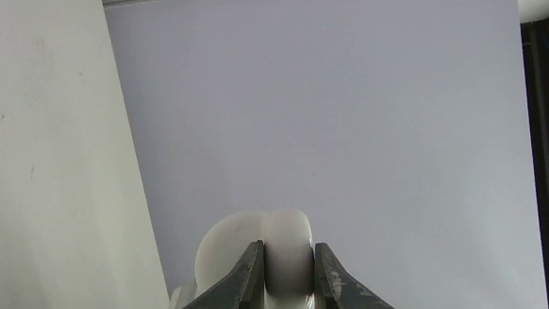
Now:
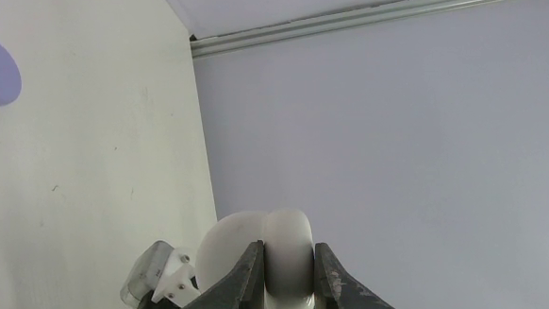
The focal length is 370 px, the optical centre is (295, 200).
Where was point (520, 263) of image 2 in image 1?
[451, 226]
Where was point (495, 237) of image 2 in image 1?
[430, 203]
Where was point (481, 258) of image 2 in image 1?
[417, 223]
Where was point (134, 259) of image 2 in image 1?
[41, 252]
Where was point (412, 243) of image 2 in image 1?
[352, 211]
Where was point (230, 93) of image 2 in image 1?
[153, 49]
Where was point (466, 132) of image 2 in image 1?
[404, 98]
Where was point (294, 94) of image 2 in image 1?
[227, 54]
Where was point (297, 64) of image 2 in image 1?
[229, 19]
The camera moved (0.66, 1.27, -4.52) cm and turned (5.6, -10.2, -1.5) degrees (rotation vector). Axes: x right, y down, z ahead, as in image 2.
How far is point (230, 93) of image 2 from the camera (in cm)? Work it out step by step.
In image 1: (153, 49)
Lens distortion: small
With the camera's turn undone = (153, 49) rotated by (-5.6, 10.2, 1.5) degrees = (231, 93)
Disparity in x = 231 - 230 = 1 px, too small to triangulate
Estimated depth ≈ 88.7 cm
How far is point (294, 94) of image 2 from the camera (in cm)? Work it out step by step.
In image 1: (227, 54)
Lens distortion: small
With the camera's turn undone = (227, 54) rotated by (-5.6, 10.2, 1.5) degrees = (298, 96)
Disparity in x = 298 - 294 = 4 px, too small to triangulate
Estimated depth ≈ 87.7 cm
